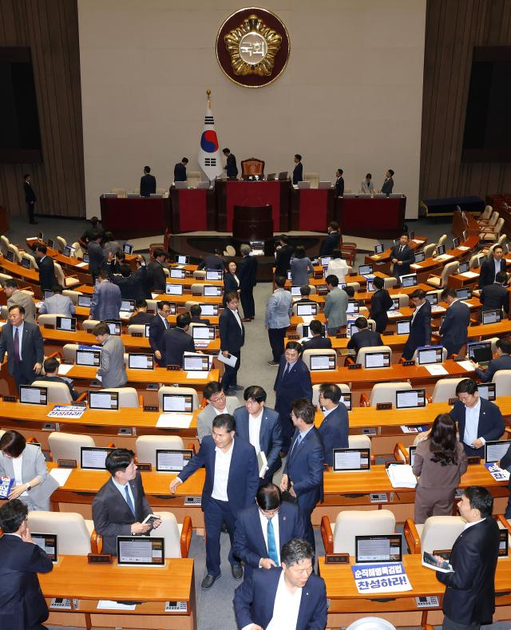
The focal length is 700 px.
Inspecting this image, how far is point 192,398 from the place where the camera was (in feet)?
22.3

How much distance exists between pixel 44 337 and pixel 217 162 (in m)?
10.4

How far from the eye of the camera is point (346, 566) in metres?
4.56

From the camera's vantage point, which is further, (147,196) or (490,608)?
(147,196)

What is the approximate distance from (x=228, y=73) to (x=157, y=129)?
238 cm

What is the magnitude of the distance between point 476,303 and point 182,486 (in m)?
6.50

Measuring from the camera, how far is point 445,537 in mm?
4648

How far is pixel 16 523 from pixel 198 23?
1635 cm

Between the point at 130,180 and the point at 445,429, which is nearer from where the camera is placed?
the point at 445,429

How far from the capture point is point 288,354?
6359 millimetres

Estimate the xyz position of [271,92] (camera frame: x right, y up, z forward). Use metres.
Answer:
(0.43, 5.88, 18.42)

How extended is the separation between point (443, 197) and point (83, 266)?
11.2 meters

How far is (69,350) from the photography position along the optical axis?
8.29 meters

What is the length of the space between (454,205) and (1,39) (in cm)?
1293

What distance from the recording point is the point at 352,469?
579 centimetres

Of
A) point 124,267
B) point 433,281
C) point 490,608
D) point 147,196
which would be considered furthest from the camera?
point 147,196

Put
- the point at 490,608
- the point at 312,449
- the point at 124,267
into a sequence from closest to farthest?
the point at 490,608 → the point at 312,449 → the point at 124,267

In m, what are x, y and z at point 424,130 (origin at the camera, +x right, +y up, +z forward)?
(4.66, 5.09, 19.28)

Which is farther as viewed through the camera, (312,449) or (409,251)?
(409,251)

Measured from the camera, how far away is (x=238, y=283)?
10508mm

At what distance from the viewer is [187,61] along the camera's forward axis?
59.4ft

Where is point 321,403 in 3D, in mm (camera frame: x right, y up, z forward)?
(522, -702, 5531)

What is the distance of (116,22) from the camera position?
58.5 ft
